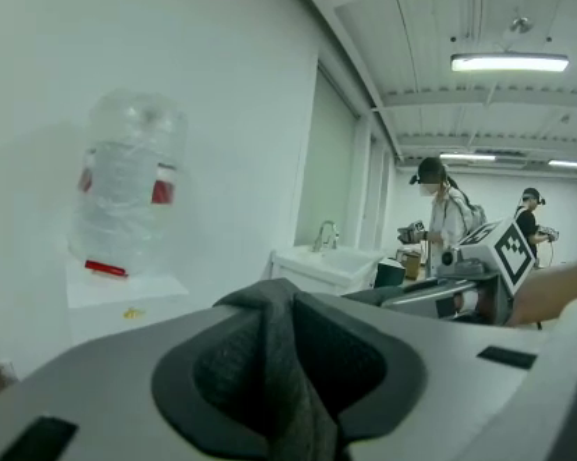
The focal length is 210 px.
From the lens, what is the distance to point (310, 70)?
54.54 inches

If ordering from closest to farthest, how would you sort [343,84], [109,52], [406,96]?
[109,52] → [343,84] → [406,96]

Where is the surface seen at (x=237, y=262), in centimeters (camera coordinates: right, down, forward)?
(-27.2, 17.8, 112.7)

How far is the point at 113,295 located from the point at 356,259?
66.78 inches

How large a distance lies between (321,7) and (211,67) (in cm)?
131.3

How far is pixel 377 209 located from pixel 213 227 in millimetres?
3516

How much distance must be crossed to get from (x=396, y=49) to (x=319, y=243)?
231.6cm

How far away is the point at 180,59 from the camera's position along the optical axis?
2.025 feet

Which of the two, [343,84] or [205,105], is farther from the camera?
[343,84]

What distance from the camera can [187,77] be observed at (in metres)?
0.668

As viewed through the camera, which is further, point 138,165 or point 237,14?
point 237,14

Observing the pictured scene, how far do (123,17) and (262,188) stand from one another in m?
1.055

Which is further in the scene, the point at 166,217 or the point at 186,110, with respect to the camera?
the point at 186,110

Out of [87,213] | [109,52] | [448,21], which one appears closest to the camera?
[87,213]

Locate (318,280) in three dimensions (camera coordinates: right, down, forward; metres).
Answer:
(0.167, 0.285, 1.191)

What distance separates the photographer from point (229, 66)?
0.806 meters

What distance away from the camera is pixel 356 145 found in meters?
2.954

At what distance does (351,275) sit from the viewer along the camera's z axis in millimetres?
1139

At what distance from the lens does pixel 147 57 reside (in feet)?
1.697

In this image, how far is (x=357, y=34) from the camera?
5.092 ft

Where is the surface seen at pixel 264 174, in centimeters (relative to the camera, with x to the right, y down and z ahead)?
(-14.2, -32.0, 117.3)

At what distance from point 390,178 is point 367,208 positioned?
170.3 centimetres

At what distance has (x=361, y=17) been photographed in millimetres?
1317
